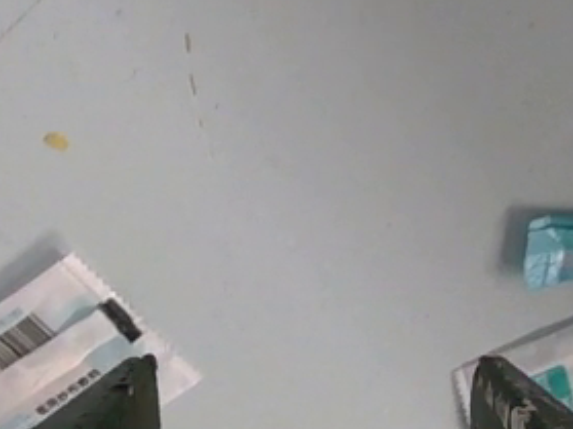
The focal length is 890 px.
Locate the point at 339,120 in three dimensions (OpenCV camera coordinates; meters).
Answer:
(0.015, -0.026, 0.245)

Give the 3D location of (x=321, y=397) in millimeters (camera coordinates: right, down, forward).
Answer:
(12, 59, 284)

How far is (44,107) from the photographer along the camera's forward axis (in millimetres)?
227

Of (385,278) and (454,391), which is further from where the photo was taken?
(454,391)

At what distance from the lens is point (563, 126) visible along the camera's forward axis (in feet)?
0.855

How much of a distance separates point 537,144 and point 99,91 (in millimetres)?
127

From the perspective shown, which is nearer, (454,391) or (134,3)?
(134,3)

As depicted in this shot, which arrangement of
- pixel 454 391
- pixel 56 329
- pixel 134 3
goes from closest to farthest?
pixel 134 3 → pixel 56 329 → pixel 454 391

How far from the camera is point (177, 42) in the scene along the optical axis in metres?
0.226

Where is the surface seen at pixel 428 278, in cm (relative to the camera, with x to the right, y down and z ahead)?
(4.4, 2.0, 27.3)

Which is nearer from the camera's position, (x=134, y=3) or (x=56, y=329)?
(x=134, y=3)

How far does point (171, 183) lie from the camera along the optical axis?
242 mm

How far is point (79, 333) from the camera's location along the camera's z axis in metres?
0.253

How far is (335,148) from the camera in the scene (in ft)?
0.813

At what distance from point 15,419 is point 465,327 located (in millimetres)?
142

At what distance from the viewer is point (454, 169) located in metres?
0.259

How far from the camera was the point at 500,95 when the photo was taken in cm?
25.2

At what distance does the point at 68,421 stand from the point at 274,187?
14.4cm

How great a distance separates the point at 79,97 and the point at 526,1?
0.400 ft

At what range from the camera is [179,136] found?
0.778 feet

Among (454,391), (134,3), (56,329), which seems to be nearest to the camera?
(134,3)
